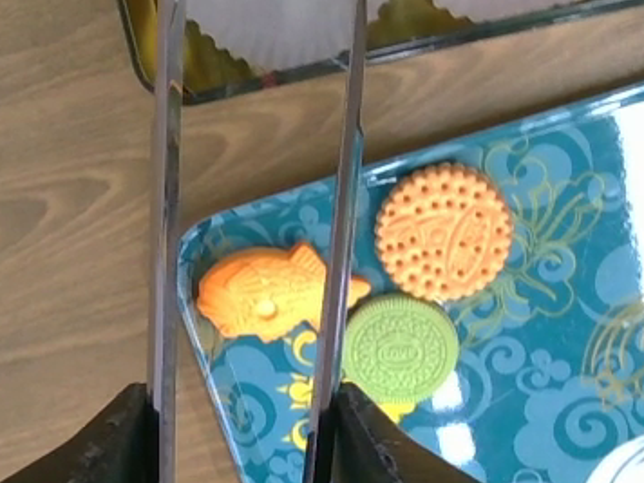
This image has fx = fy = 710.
**Question:** If I push the orange cookie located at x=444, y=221 from its right side, will it move toward the centre or away from the centre of the photo?
[A] toward the centre [B] away from the centre
**Answer:** [A] toward the centre

**Question:** Which way should the gripper drift, right or left, to steer clear of the orange cookie?
[A] right [B] left
**Answer:** [B] left

